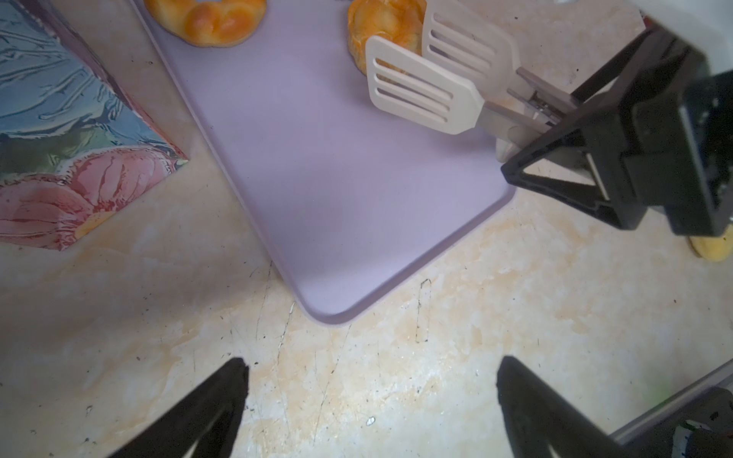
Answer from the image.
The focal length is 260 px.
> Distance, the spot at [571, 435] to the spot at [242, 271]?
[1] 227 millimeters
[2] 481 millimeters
[1] 227 millimeters
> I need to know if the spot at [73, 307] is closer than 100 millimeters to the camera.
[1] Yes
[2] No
[2] No
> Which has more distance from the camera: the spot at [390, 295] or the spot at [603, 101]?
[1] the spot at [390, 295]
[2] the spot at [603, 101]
[1] the spot at [390, 295]
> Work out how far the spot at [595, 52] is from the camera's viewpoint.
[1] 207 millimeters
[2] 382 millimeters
[2] 382 millimeters
